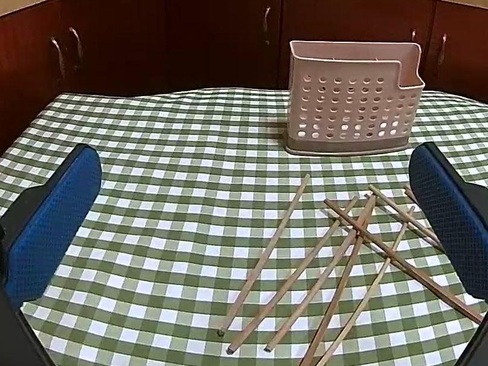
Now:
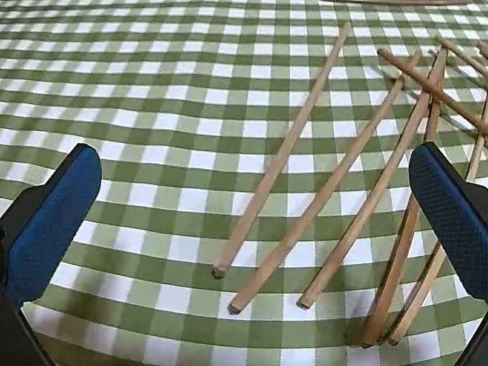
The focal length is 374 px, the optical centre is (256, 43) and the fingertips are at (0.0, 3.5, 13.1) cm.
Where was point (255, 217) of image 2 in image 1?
[241, 304]
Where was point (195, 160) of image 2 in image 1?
[204, 271]
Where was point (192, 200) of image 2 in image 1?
[204, 294]
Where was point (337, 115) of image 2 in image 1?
[293, 244]
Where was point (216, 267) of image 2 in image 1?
[219, 330]
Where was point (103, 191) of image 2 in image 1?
[148, 287]
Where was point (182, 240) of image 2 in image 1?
[199, 316]
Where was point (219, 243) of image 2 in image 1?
[220, 318]
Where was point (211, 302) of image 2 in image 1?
[217, 348]
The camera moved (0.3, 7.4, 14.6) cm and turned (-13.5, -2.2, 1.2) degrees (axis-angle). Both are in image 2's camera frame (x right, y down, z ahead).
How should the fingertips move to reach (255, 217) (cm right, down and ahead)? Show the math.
In image 1: (241, 304)
Lens distortion: too large to triangulate
Depth ≈ 18.1 cm
Right of the camera ≈ -0.1 cm
Down from the camera ≈ 9.1 cm
Offset = (right, down, depth) − fingertips = (-0.1, 9.1, 18.1) − (0.0, 3.5, 13.1) = (-0.1, 5.6, 5.0) cm
Between the fingers? no
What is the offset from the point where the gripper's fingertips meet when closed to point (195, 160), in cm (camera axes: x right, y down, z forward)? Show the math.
In image 1: (204, 271)
Lens distortion: too large to triangulate
Depth ≈ 21.2 cm
Right of the camera ≈ -3.7 cm
Down from the camera ≈ 6.9 cm
Offset = (right, down, depth) − fingertips = (-3.7, 6.9, 21.2) − (0.0, 3.5, 13.1) = (-3.7, 3.4, 8.1) cm
Between the fingers? no
